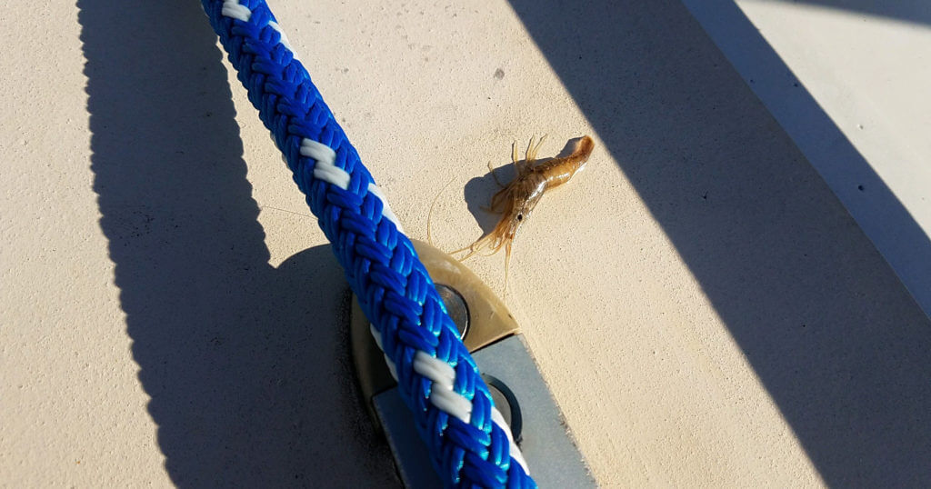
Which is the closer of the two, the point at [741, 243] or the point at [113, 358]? the point at [113, 358]
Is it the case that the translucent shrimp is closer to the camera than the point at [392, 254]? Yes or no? no
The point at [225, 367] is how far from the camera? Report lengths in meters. around 0.146 m
